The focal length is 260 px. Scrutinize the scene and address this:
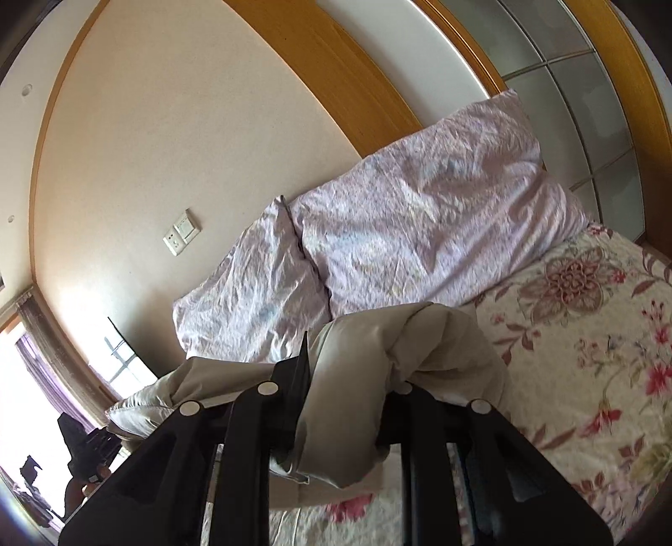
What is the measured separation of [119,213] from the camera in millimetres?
766

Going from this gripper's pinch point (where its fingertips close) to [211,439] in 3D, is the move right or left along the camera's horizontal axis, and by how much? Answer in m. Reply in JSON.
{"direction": "left", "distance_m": 0.040}

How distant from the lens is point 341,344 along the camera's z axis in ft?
0.280

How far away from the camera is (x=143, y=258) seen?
838 millimetres

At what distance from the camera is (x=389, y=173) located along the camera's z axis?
45.5cm

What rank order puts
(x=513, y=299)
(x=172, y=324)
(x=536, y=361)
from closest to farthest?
(x=536, y=361), (x=513, y=299), (x=172, y=324)

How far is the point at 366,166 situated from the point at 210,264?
58.6 cm

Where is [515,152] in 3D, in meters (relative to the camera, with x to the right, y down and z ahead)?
(0.352, -0.237, 0.375)

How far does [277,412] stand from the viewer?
7.2 centimetres

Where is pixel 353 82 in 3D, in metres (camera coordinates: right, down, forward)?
(0.040, -0.428, 0.466)

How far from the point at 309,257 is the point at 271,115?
1.229 ft

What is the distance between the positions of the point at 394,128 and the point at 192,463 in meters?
0.613

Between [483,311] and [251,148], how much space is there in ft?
2.105

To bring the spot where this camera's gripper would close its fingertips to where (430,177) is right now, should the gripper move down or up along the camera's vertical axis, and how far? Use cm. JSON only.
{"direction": "up", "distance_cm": 20.5}

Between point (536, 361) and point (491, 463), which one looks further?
point (536, 361)

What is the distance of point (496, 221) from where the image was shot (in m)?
0.367

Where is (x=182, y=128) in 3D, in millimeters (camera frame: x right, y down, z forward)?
(-456, -432, 583)

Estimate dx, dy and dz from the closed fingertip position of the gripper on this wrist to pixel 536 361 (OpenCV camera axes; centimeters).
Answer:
(25.2, 7.5, 10.9)

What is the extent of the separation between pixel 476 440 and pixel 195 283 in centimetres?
94.7

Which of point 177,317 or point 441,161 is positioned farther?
point 177,317

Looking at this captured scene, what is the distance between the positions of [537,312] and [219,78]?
34.58 inches

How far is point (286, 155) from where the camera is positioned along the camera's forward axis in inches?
23.09

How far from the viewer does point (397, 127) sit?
1.639 ft

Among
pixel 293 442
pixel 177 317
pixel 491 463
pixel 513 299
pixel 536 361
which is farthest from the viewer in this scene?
pixel 177 317

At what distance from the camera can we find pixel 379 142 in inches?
20.60

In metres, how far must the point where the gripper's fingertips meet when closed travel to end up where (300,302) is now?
0.439
